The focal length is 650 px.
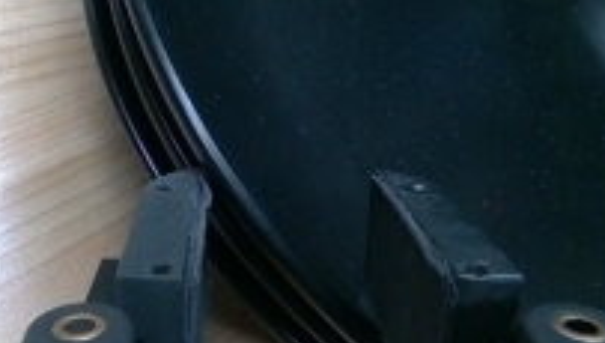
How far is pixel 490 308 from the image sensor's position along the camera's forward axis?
7.6 cm

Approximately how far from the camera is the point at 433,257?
3.18 inches

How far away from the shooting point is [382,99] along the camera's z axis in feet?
0.649

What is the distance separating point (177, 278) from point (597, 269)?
0.165 m

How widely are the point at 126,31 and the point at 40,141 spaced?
0.041m

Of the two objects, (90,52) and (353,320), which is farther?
(90,52)

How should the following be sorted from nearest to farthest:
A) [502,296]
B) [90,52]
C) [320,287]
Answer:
[502,296]
[320,287]
[90,52]

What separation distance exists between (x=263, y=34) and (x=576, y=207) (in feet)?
0.374

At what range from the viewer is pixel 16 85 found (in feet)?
0.471

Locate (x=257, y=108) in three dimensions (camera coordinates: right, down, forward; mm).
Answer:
(-12, -16, 167)

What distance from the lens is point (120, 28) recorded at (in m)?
0.118

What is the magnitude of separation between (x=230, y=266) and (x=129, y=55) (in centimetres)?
4.3

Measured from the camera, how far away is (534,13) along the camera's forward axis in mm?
249

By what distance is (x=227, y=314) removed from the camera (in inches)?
5.82

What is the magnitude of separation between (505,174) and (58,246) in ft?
0.453

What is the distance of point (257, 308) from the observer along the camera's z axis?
0.384 ft

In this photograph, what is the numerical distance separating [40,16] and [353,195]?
9.2 cm

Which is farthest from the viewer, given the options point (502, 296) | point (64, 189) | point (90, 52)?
point (90, 52)

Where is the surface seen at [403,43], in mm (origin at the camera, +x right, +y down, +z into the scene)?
(32, -41, 214)

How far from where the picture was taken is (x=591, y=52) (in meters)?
0.251

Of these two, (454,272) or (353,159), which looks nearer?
(454,272)

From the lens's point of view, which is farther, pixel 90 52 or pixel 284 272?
pixel 90 52

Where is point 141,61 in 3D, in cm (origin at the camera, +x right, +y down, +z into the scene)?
(-2.9, -2.0, 11.4)
